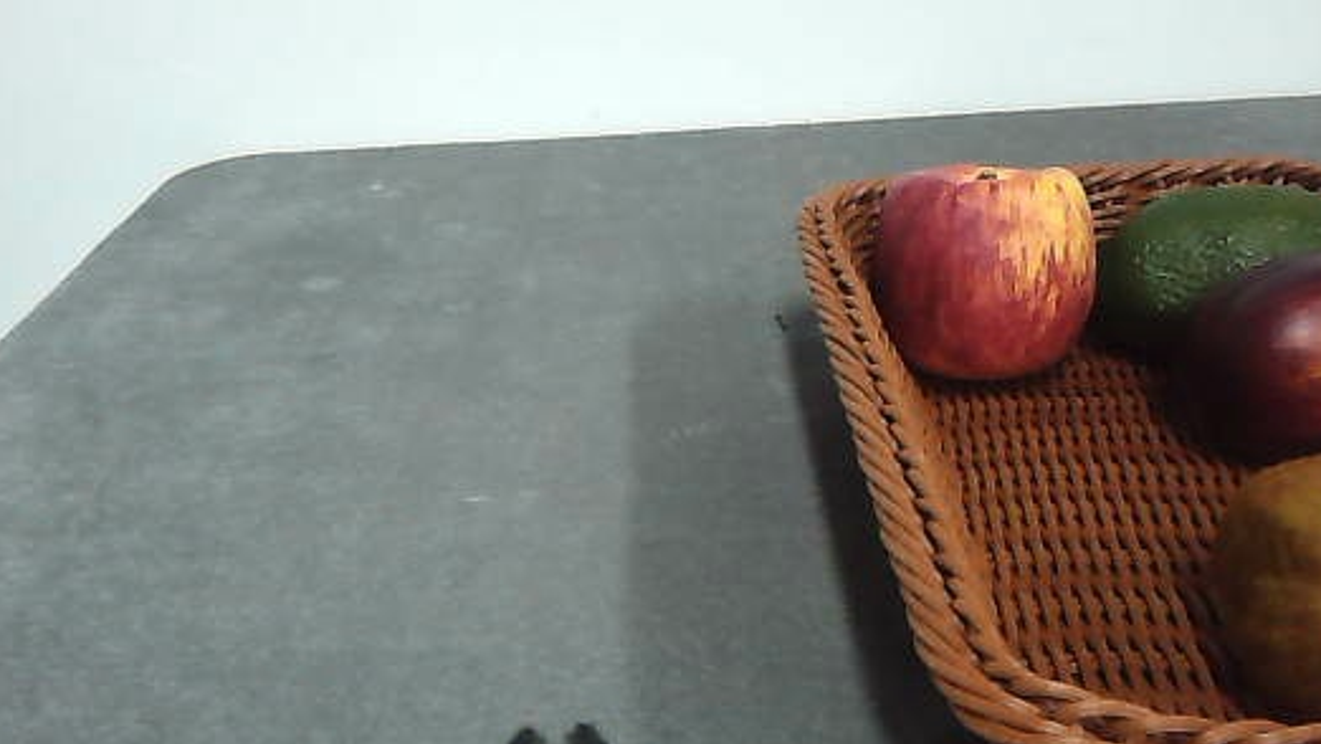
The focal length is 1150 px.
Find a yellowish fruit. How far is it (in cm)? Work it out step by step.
Pixel: (1286, 588)
Opposite edges: (1276, 466), (1276, 707)
Apparent span = 707 - 466 = 241 px
True span ≈ 5.4 cm
Depth = focal length × true span / apparent span = 1150 × 5.4 / 241 = 25.8 cm
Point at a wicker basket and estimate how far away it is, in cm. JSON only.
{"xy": [945, 611], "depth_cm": 22.2}
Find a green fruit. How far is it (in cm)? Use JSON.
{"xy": [1210, 256], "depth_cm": 36.5}
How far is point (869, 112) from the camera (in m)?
0.693
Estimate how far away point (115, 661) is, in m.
0.321
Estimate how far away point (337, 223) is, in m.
0.616
